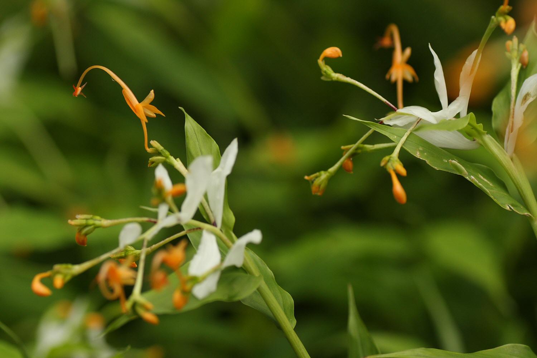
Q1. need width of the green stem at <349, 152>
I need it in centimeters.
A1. 0.2 centimeters

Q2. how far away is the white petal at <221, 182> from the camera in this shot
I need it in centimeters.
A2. 26.9 centimeters

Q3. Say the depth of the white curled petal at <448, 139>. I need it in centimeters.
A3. 29.2 centimeters

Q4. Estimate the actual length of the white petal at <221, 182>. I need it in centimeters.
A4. 3.0 centimeters

